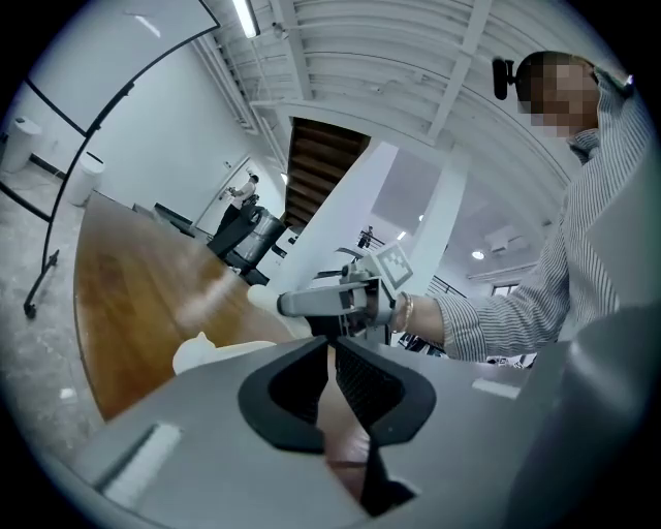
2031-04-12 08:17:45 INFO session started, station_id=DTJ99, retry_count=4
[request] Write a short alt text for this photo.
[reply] A fisheye view past dark gripper jaws shows a person in a striped shirt beside a wooden table in a white room.
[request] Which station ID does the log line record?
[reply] The station ID is DTJ99.
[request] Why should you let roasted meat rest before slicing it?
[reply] Resting helps the meat keep its juices, so less runs out when you cut it.
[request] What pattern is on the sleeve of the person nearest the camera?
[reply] The sleeve has thin stripes.
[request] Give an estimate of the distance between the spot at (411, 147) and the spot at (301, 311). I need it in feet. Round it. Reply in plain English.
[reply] The distance is about 7 ft.
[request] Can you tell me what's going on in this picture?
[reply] A person with a blurred face reaches out an arm near a second gripper-like device by a wooden table, while someone else stands in the background of a white indoor space.
